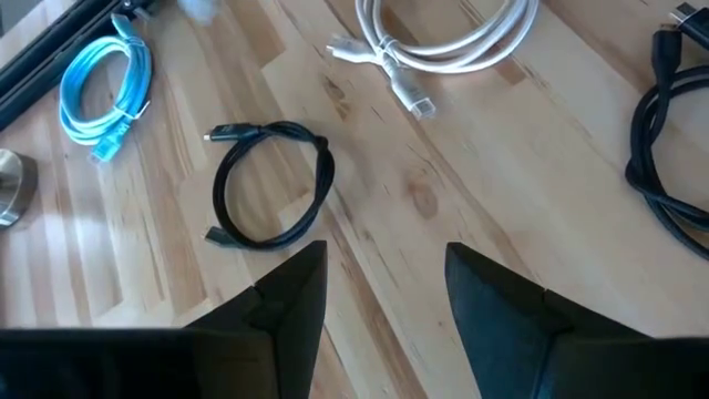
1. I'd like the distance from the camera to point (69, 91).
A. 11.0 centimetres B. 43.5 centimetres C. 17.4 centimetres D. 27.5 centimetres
B. 43.5 centimetres
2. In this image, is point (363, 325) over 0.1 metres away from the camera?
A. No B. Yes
B. Yes
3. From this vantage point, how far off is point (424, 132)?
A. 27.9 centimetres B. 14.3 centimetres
A. 27.9 centimetres
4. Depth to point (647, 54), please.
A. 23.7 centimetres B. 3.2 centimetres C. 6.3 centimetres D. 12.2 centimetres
A. 23.7 centimetres
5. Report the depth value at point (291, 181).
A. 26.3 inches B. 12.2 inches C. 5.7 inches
B. 12.2 inches
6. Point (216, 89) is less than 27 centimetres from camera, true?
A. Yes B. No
B. No
